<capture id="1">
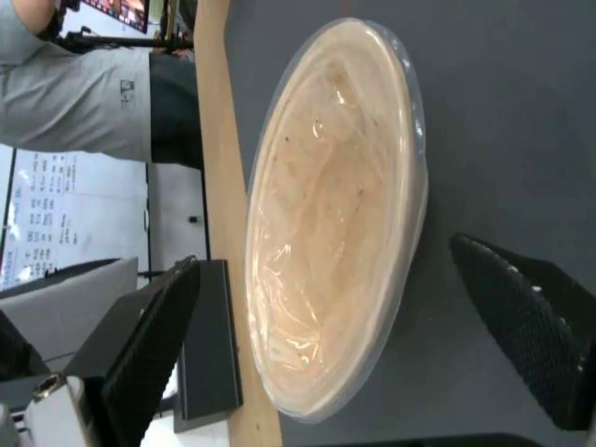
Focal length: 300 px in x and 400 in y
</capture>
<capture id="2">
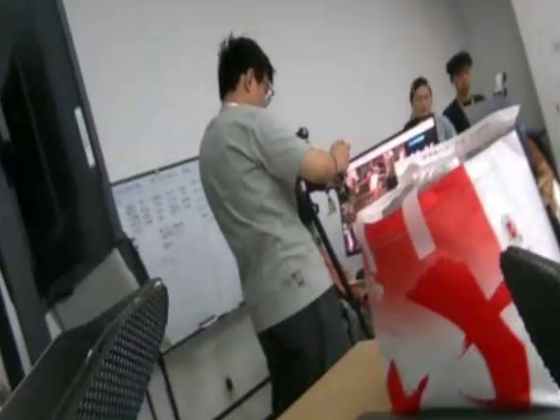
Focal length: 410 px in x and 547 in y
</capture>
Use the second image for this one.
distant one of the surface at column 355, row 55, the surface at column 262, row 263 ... surface at column 355, row 55
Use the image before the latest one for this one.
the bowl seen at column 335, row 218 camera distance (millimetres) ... 223
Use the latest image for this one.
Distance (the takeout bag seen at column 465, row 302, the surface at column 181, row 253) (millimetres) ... 2329
